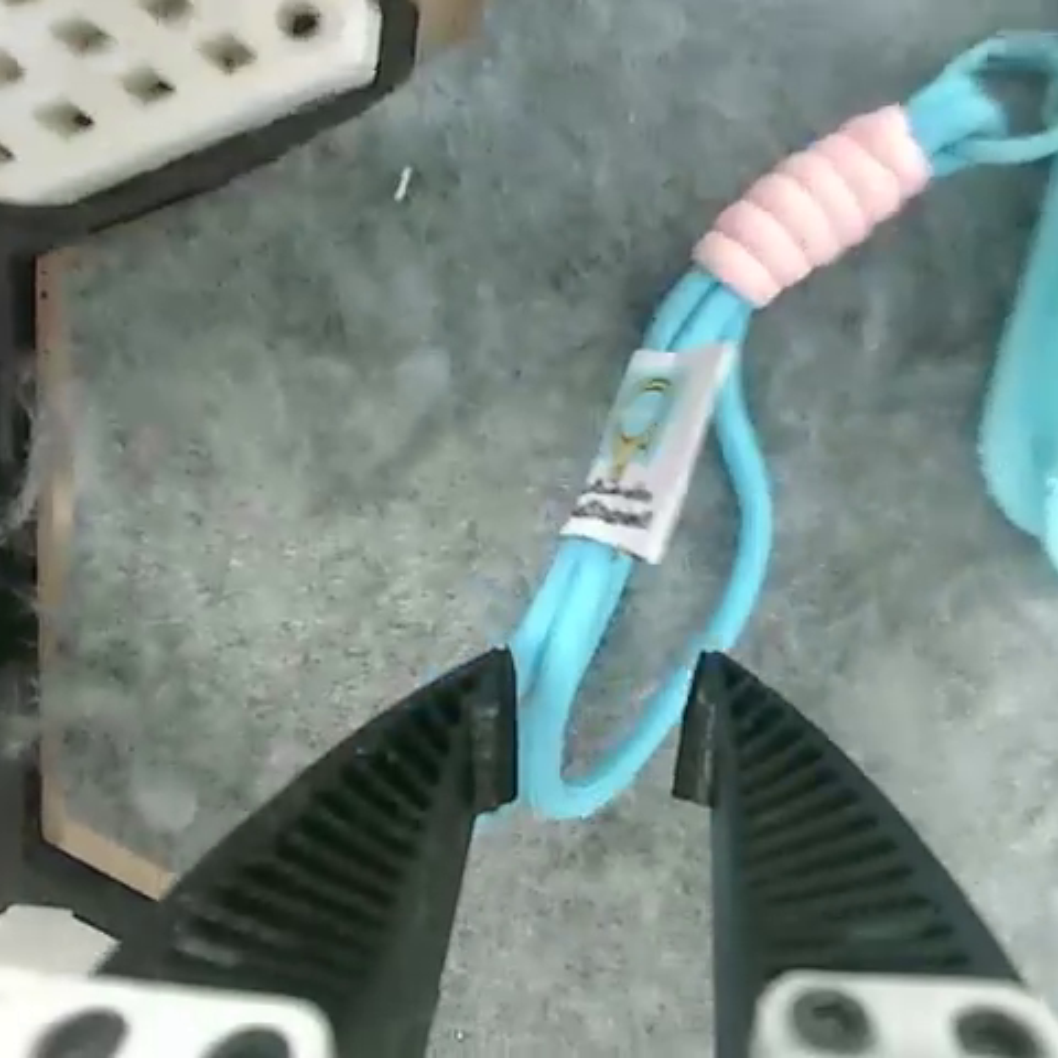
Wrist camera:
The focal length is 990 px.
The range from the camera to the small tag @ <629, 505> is 145 millimetres.
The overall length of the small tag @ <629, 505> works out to 31 millimetres.
